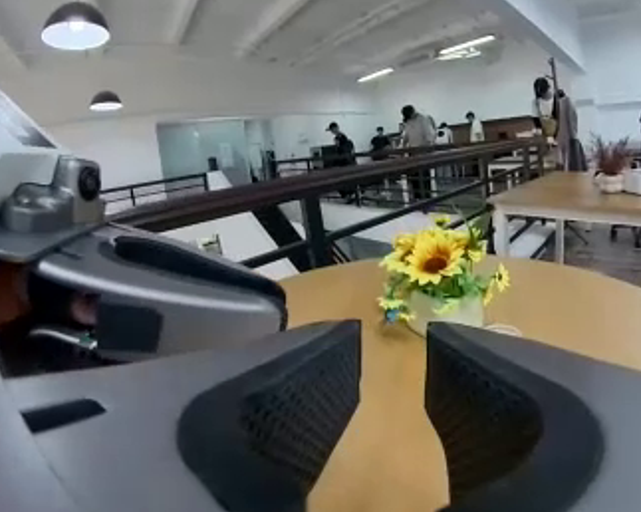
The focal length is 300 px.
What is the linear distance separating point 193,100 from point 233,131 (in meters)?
1.075

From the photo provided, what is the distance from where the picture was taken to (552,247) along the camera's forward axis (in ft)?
7.166

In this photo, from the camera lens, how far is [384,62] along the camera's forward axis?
17.298ft

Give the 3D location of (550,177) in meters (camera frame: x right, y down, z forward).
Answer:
(1.418, -0.435, 1.462)

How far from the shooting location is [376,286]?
683 millimetres

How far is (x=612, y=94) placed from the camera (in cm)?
313.1

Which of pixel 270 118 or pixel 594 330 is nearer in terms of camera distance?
pixel 594 330

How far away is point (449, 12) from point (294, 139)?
3.998 m

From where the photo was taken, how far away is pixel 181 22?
422.0 cm

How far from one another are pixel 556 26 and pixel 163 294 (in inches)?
177.34

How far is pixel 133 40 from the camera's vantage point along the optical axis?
15.172 feet

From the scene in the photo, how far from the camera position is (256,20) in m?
4.514

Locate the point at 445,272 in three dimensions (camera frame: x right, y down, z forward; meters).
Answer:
(0.163, 0.027, 0.380)

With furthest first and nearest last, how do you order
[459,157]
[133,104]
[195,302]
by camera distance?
1. [133,104]
2. [459,157]
3. [195,302]

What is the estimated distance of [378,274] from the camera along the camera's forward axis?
0.739 meters

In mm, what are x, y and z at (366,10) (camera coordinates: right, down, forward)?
(571, -4076, 3950)

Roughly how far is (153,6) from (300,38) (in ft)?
9.205

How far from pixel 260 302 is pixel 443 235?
351 millimetres

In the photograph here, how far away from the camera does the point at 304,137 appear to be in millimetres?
6122

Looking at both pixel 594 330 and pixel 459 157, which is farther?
pixel 459 157

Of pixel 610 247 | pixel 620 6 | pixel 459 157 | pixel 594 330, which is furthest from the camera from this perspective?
pixel 620 6

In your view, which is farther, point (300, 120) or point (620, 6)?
point (300, 120)

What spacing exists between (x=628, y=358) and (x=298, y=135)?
6.502m
